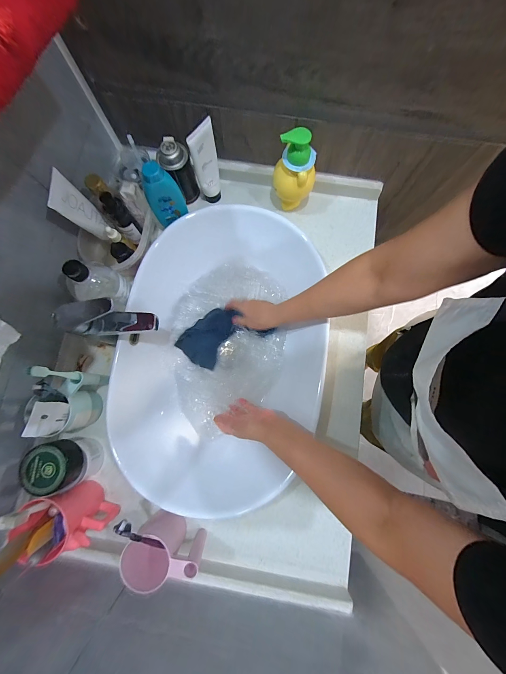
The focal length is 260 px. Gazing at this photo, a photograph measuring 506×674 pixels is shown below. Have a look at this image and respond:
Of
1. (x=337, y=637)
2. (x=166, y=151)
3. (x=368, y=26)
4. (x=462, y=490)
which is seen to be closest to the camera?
(x=462, y=490)

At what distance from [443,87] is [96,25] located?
513 millimetres

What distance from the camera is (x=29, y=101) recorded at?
0.386 meters

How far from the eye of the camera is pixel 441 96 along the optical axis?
1.272ft

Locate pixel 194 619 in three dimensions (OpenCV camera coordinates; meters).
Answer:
(-0.082, 0.396, 0.362)

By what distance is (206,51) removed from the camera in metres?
0.387

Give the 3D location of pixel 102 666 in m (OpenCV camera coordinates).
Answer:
(-0.172, 0.376, 0.295)

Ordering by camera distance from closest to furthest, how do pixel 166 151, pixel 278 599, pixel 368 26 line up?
pixel 368 26 → pixel 278 599 → pixel 166 151

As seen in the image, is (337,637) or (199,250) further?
(199,250)

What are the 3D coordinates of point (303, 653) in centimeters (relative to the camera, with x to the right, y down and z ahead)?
(6.7, 42.0, 34.3)

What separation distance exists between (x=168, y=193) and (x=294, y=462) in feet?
1.682

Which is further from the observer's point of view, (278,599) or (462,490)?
(278,599)

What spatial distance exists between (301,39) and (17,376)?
0.656 m

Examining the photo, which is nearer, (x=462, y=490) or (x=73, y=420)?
(x=462, y=490)

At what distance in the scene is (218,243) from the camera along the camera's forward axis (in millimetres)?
567

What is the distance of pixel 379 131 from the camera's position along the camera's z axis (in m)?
0.455

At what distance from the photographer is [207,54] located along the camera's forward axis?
0.390 m

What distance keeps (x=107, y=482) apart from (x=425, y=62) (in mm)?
849

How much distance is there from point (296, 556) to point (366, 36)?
80.8 centimetres

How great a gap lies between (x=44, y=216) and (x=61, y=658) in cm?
60.0

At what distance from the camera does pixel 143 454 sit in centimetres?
46.9

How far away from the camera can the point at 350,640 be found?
1.227 feet

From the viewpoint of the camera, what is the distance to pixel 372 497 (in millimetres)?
311
